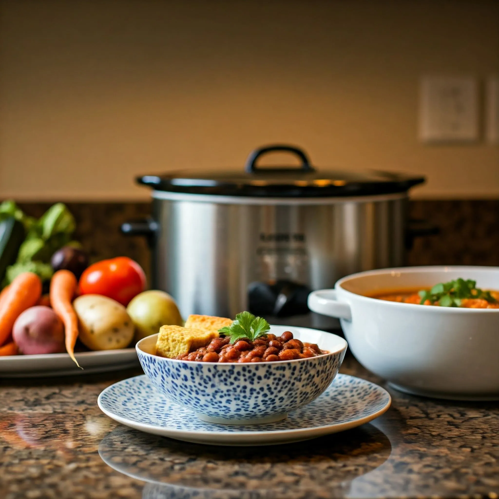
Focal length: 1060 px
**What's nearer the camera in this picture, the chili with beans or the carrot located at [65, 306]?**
the chili with beans

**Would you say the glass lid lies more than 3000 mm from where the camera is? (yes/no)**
no

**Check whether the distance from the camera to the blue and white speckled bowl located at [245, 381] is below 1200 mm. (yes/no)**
yes

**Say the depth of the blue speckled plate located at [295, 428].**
866 mm

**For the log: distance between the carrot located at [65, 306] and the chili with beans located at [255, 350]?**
285 mm

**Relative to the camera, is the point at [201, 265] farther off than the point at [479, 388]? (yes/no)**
yes

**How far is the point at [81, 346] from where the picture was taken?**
1085 mm

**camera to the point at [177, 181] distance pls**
1203 mm

